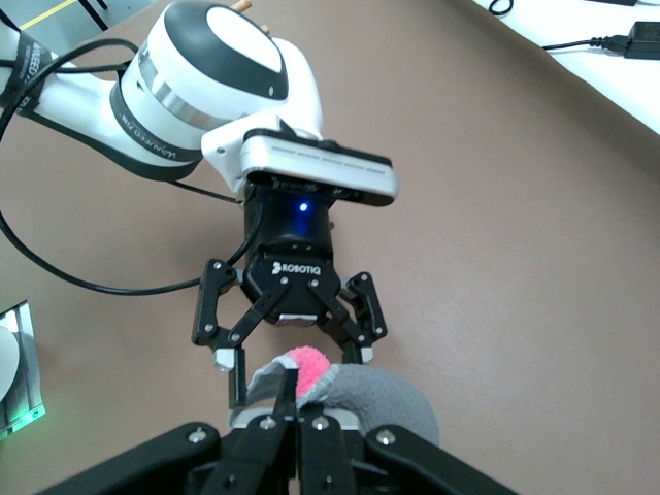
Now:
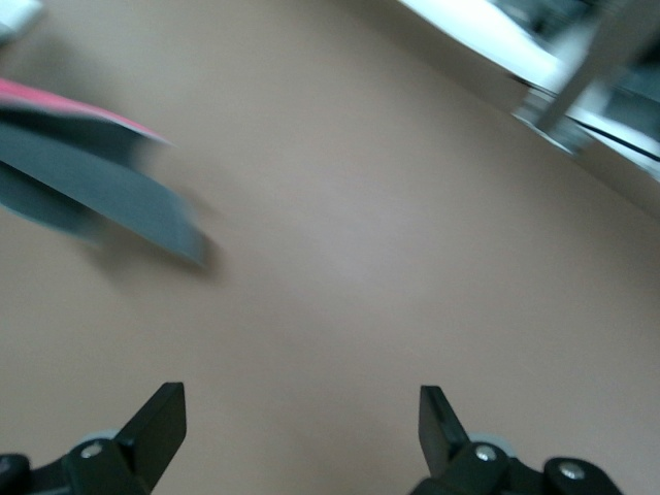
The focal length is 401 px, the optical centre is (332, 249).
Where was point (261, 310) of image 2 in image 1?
[462, 433]
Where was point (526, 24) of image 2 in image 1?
out of view
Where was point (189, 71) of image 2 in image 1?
[417, 159]
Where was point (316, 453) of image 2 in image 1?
out of view
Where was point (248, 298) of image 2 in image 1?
[448, 413]
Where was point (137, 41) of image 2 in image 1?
[370, 122]
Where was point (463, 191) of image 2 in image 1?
out of view
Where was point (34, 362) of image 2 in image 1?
[202, 410]
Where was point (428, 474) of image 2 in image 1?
on the gripper
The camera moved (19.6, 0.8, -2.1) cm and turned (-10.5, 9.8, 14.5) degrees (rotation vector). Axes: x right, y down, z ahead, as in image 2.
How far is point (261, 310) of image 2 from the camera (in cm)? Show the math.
In image 1: (462, 433)
Lens distortion: small
Corrected for the turn = (462, 433) rotated by (10.5, -9.8, -14.5) degrees = (414, 319)
Parallax in x = 414 − 261 = 153 px
Pixels from centre = 414 − 332 = 82 px
Depth = (focal length × move right − pixels from centre × move ahead) / parallax = (401 × 19.6 − 82 × (-2.1)) / 153 = (7859.6 − (-172.2)) / 153 = 8031.8 / 153 = 52.5 cm
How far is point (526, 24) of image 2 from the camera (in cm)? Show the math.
In image 1: out of view, so can't triangulate
Depth by eye ≈ 55.8 cm
